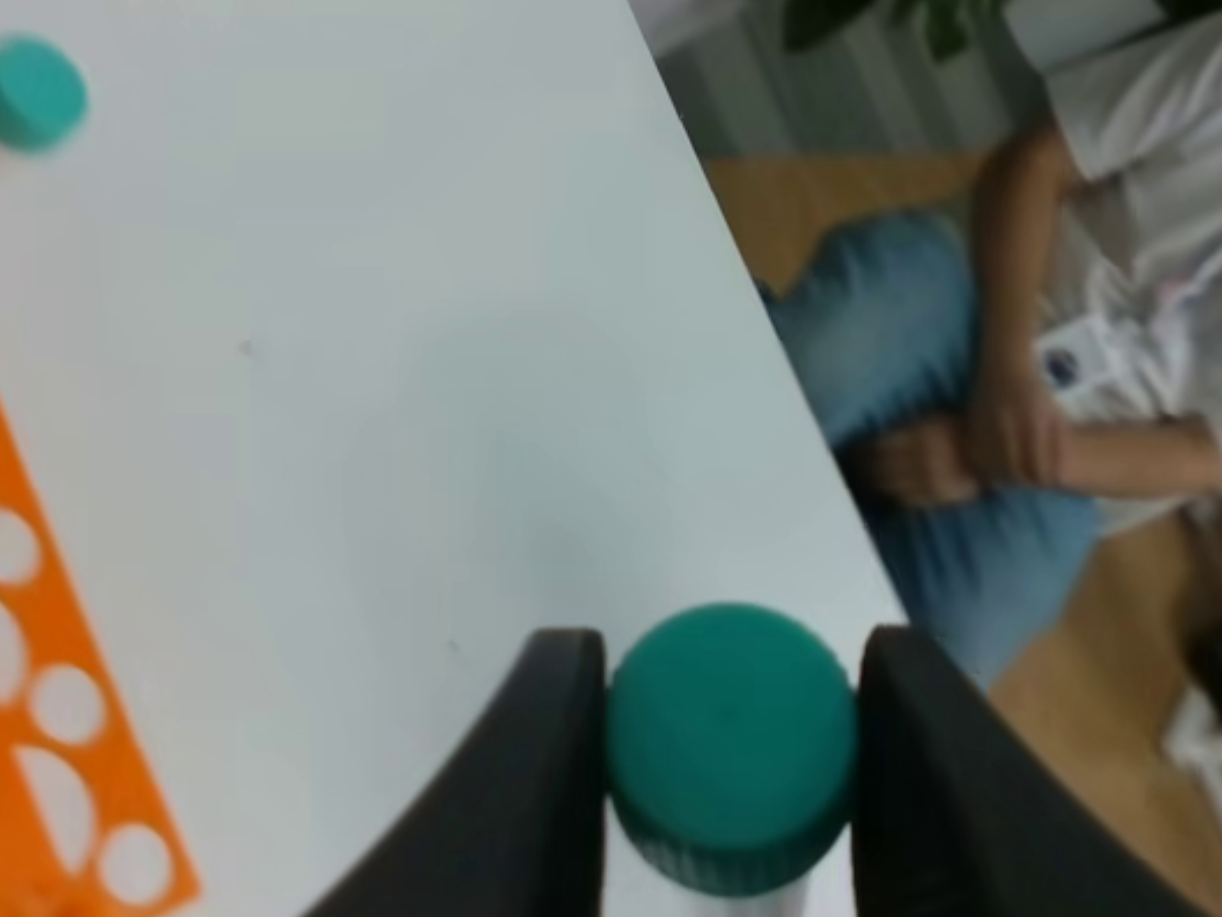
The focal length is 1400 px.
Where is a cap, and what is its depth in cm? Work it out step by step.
Location: (732, 746)
Edge pixels: (609, 768), (855, 768)
Span in the image = 855 - 609 = 246 px
Physical span ~ 1.9 cm
Distance = focal length * physical span / span in the image = 1400 * 1.9 / 246 = 10.8 cm
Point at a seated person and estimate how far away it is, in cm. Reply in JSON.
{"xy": [1167, 285], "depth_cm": 122.0}
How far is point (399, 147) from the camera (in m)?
0.515
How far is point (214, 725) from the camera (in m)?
0.367
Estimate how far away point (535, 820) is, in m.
0.090
